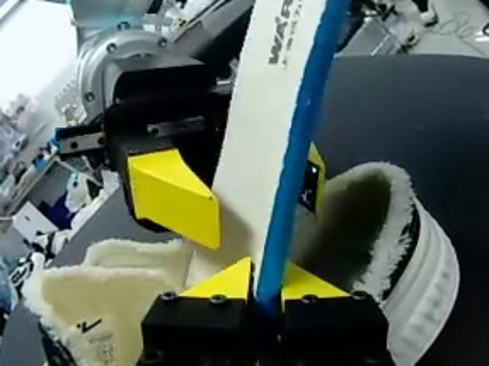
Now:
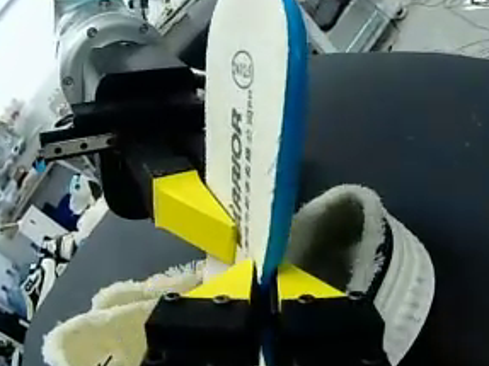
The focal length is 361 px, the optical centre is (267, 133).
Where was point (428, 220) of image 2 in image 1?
[439, 206]
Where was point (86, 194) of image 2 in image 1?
[83, 193]
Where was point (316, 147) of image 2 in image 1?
[324, 141]
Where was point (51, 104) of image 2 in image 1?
[57, 103]
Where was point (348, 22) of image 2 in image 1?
[359, 44]
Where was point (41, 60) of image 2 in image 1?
[52, 57]
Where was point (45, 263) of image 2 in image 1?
[35, 256]
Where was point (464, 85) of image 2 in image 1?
[476, 82]
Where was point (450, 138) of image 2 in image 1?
[462, 130]
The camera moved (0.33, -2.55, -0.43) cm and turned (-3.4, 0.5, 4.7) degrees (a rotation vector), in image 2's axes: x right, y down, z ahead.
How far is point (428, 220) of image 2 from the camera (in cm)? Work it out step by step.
In image 1: (439, 206)
Lens distortion: too large to triangulate
Depth by eye ≈ 17.0 cm
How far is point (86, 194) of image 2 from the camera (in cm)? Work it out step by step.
In image 1: (83, 193)
Lens distortion: too large to triangulate
Depth by eye ≈ 127.2 cm
